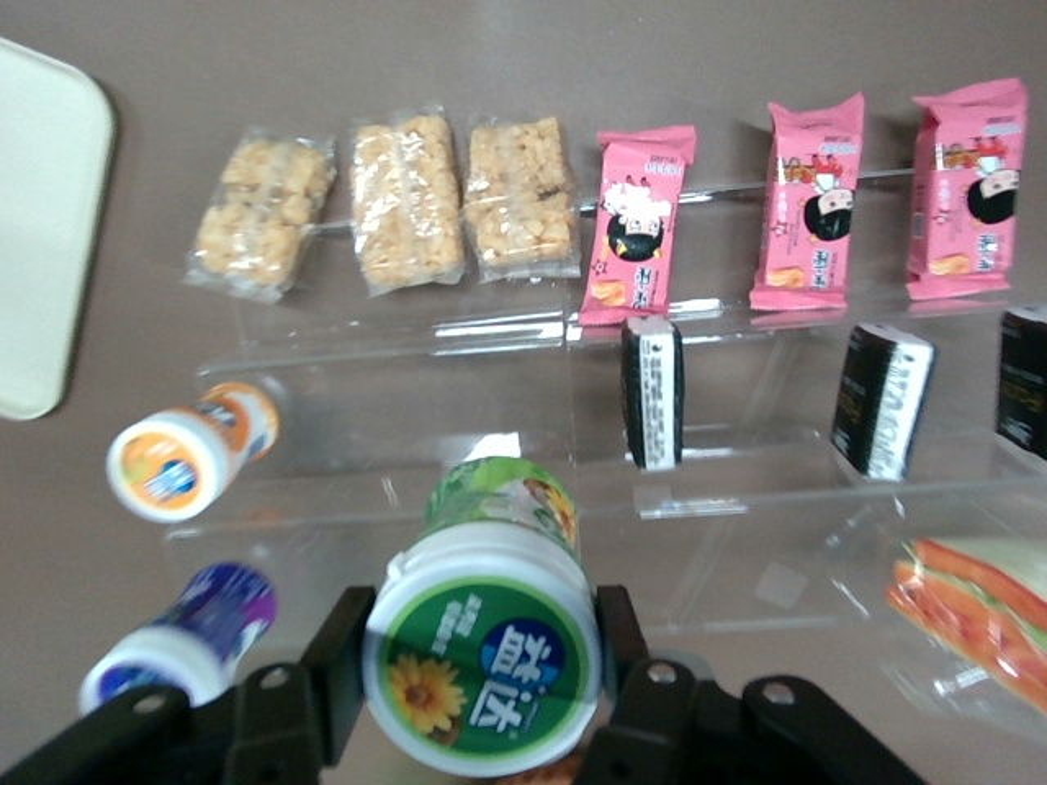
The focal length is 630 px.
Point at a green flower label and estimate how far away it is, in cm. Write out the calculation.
Position in the image: (483, 651)
Edge pixels: (384, 684), (584, 653)
Span in pixels = √((584 - 384)² + (684 - 653)²) = 202 px
Actual span ≈ 4.3 cm
Depth = focal length · actual span / span in pixels = 630 · 4.3 / 202 = 13.4 cm
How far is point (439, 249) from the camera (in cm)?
39.7
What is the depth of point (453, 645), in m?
0.130
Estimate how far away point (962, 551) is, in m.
0.309
